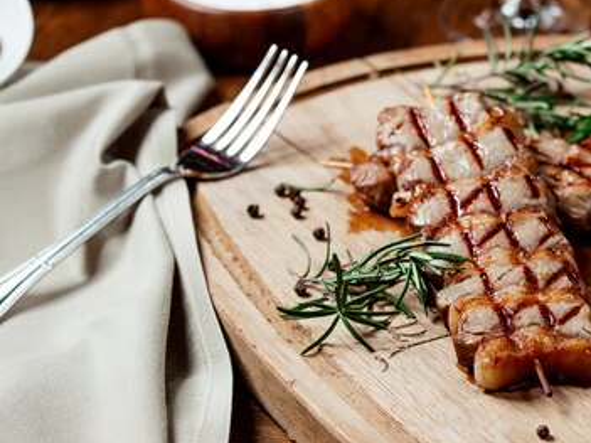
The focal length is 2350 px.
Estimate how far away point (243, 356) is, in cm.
84.8
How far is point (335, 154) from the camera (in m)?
0.95
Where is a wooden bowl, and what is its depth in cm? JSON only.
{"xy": [250, 22], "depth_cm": 101.2}
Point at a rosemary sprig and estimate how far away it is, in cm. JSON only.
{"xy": [554, 83], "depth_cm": 99.8}
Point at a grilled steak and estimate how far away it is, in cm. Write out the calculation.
Pixel: (494, 238)
Edge pixels: (426, 110), (558, 376)
Size in the image = sqrt((558 - 426)**2 + (376 - 110)**2) = 297 px
Real size ~ 10.8 cm
Depth = focal length * real size / size in the image = 2350 * 10.8 / 297 = 85.5 cm
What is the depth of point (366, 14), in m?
1.09
